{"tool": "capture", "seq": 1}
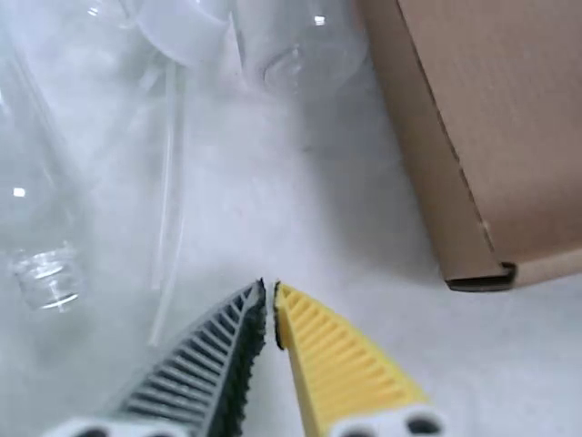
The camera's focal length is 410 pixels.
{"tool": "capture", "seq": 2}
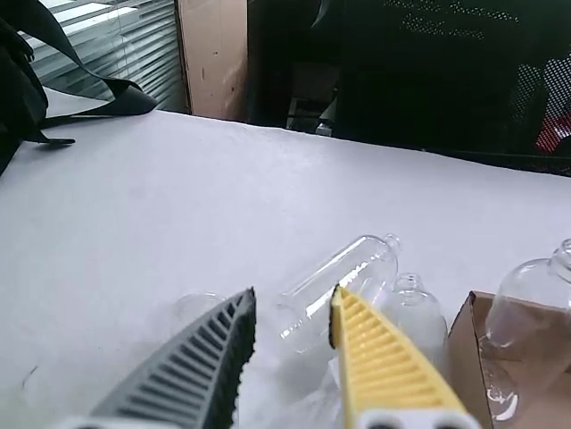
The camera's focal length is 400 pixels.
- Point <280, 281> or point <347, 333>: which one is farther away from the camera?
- point <280, 281>
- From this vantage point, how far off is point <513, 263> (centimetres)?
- about 31.5 cm
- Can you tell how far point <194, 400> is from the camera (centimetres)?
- about 8.3 cm
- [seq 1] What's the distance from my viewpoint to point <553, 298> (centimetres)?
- about 14.5 cm
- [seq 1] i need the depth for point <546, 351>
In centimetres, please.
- about 14.4 cm
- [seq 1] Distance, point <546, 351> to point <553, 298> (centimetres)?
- about 1.9 cm
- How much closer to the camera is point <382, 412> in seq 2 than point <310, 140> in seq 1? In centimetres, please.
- 7.5 cm
